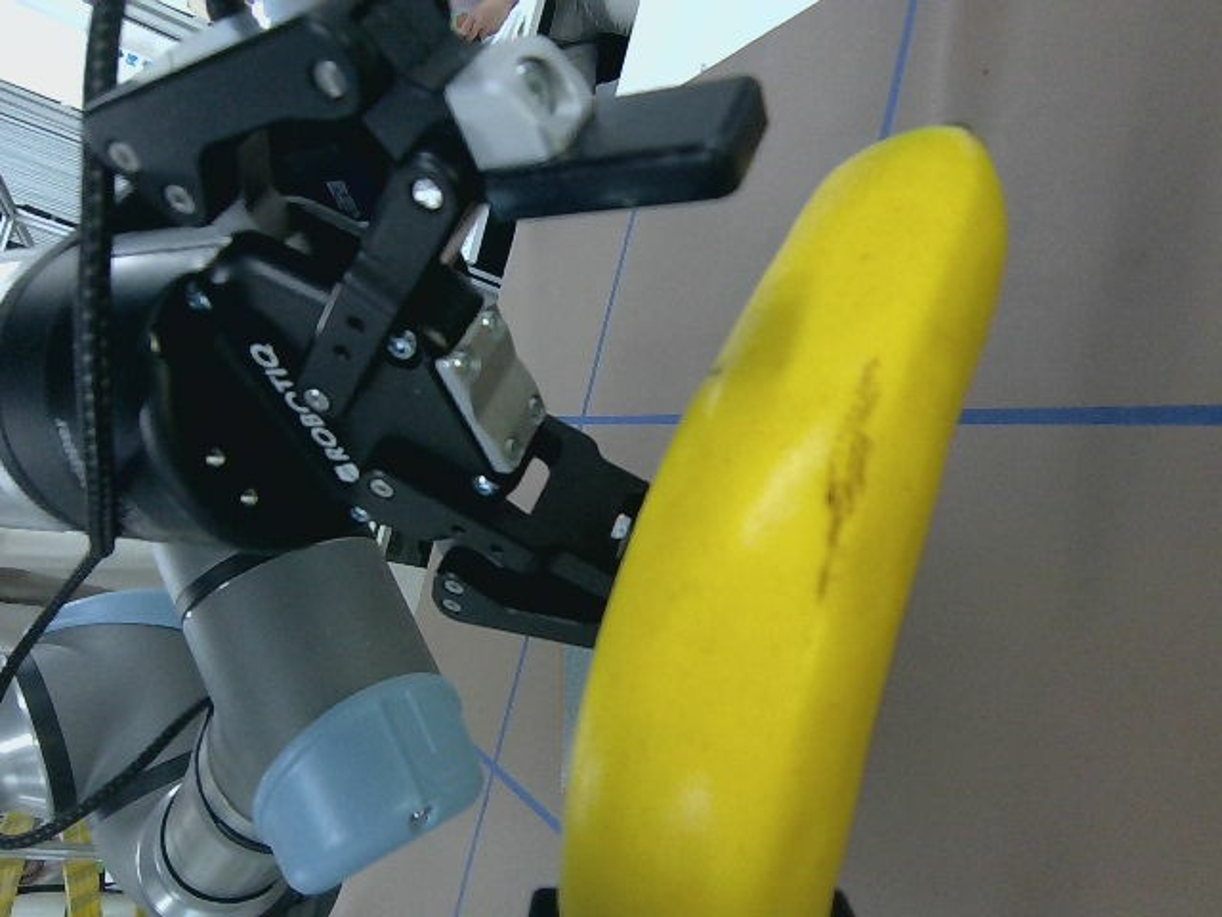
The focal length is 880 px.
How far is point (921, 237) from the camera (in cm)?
14.5
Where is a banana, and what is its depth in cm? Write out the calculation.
Position in the image: (766, 581)
Edges: (649, 491), (916, 564)
Size in pixels = sqrt((916 - 649)^2 + (564 - 491)^2) = 277 px
True size: about 4.2 cm
Distance = focal length * true size / size in pixels = 880 * 4.2 / 277 = 13.3 cm
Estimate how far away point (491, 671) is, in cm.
105.5
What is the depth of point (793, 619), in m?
0.12
